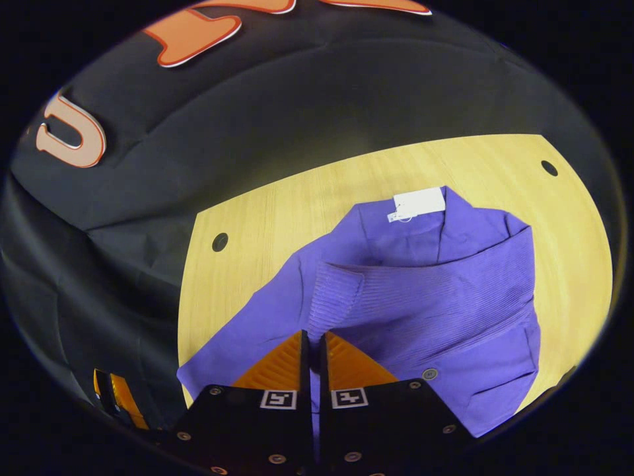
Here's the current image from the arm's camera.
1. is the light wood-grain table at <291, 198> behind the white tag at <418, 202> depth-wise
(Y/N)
Y
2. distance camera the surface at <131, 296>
0.569 m
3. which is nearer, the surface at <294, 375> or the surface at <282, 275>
the surface at <294, 375>
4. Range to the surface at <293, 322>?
0.311 m
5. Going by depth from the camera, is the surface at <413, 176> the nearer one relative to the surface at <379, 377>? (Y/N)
N
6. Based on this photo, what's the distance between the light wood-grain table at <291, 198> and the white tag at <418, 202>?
0.272 m
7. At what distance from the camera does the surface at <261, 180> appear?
0.491 m
